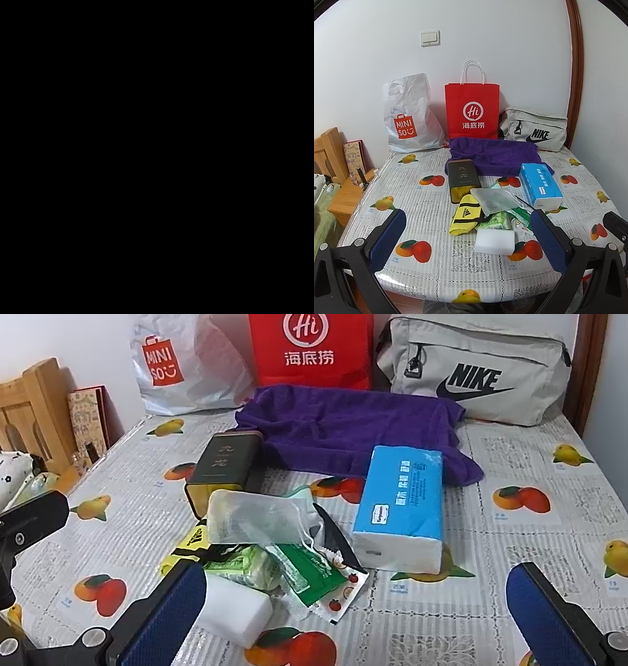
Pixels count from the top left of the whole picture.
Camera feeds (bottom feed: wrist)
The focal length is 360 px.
Operator: Which has more distance from the camera: the sponge at (234, 611) or the tissue pack at (401, 504)?
Options: the sponge | the tissue pack
Robot: the tissue pack
Operator: To pick up the tissue pack at (401, 504), how wide is it across?
Options: 1.7 inches | 3.4 inches | 13.8 inches | 6.9 inches
Robot: 3.4 inches
